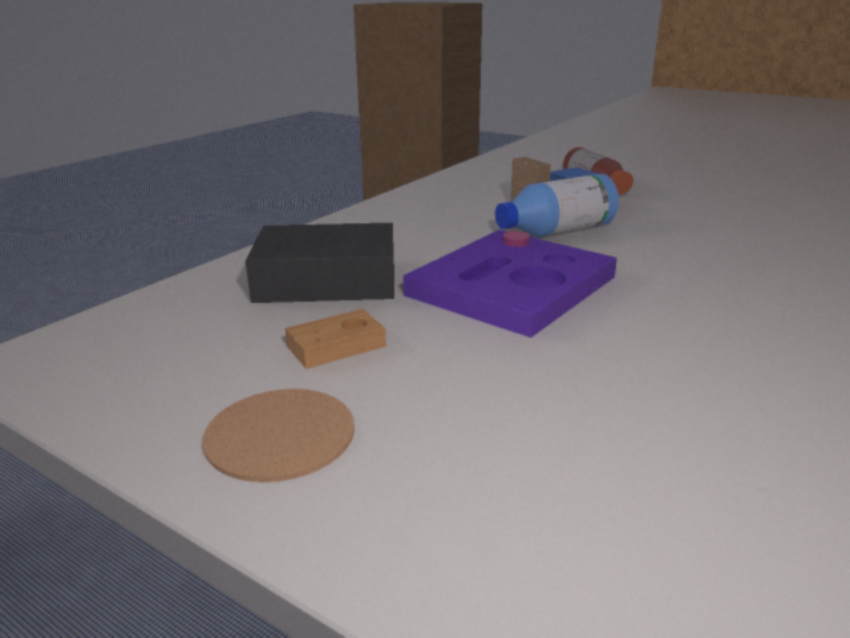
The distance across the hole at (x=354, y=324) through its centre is 2 centimeters.
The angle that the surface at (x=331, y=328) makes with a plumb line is 90°.
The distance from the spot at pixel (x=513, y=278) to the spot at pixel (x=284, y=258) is 22 centimeters.
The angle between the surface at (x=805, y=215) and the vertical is 90°.
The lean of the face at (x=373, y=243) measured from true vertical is 90°.
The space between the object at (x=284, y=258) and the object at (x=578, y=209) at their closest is 13 centimeters.
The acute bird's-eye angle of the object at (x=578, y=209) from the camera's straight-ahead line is 64°.
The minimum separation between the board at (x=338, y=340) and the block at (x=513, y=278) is 7 centimeters.
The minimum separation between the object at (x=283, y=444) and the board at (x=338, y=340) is 3 centimeters.
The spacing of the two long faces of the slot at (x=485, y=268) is 2 centimeters.
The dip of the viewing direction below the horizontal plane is 26°.
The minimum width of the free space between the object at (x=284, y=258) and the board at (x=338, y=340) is 6 centimeters.
